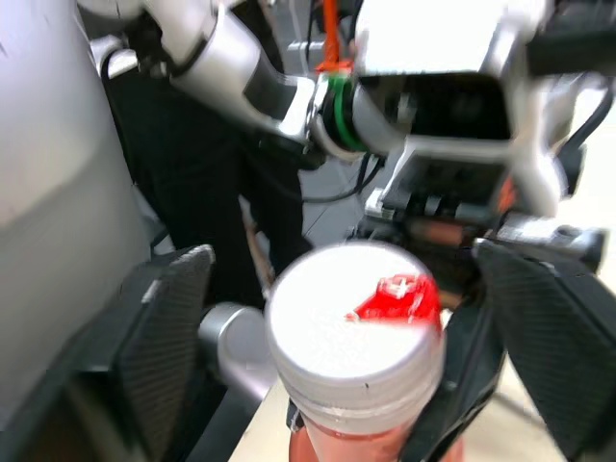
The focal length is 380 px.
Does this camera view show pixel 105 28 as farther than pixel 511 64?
Yes

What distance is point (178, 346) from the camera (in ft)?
0.256

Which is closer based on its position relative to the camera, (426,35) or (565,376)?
(565,376)

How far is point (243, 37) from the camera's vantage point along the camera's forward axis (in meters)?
0.281

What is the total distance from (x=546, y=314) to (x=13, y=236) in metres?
0.218

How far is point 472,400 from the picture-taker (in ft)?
0.346

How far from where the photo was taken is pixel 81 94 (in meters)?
0.202

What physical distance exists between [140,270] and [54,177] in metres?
0.153

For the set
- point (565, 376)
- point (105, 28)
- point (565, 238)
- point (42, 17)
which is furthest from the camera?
point (105, 28)

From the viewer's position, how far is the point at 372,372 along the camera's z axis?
7.7 centimetres

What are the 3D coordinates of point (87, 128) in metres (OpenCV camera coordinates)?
(-0.123, -0.054, 0.207)

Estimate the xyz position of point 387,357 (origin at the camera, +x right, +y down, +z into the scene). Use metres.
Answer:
(0.016, 0.027, 0.078)

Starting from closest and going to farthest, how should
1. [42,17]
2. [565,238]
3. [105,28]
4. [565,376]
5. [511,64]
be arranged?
[565,376] < [511,64] < [565,238] < [42,17] < [105,28]

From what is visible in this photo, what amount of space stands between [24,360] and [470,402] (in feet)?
0.736

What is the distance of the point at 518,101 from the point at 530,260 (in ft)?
0.158

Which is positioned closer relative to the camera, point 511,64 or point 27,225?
point 511,64

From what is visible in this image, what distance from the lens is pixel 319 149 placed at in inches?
12.23

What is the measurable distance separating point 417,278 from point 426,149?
0.238ft

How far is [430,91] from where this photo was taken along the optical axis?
104 mm

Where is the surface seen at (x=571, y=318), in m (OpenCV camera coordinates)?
(0.046, 0.016, 0.065)

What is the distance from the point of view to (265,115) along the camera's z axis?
1.019 feet

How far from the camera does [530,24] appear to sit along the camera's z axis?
0.301 feet

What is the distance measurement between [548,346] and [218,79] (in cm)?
26.7
